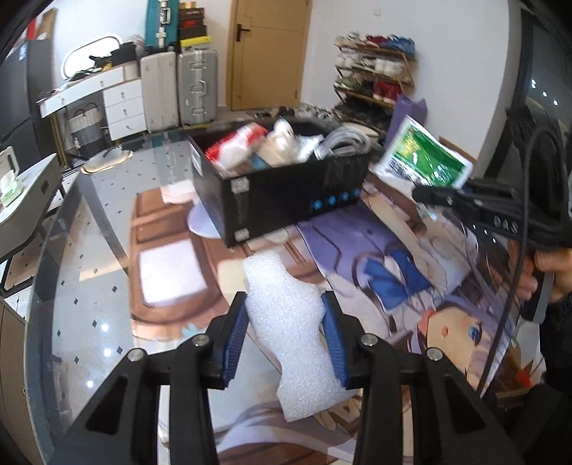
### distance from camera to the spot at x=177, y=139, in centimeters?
153.9

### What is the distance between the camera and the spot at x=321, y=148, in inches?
9.6

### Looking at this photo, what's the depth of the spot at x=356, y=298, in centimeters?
17.6

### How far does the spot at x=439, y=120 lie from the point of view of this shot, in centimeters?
118.3

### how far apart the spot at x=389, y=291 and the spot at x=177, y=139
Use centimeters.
184.6

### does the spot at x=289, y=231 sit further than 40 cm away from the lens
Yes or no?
No

